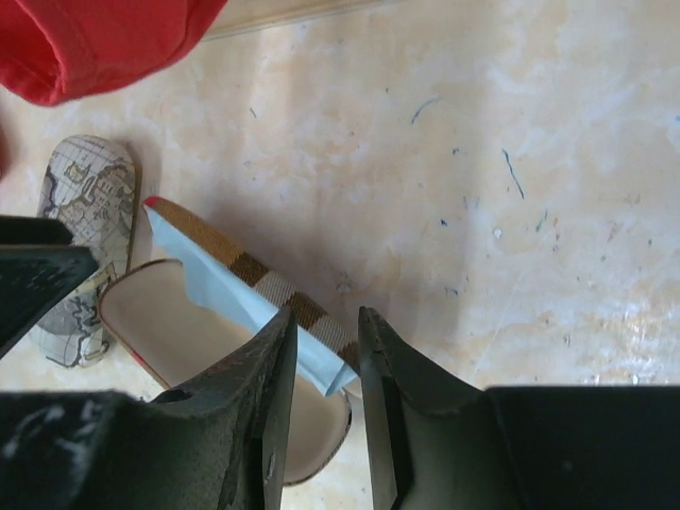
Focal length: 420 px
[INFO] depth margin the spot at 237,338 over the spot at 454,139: 4.8 cm
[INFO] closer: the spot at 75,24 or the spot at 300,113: the spot at 75,24
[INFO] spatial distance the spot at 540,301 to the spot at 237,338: 16.8 cm
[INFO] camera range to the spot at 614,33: 17.7 cm
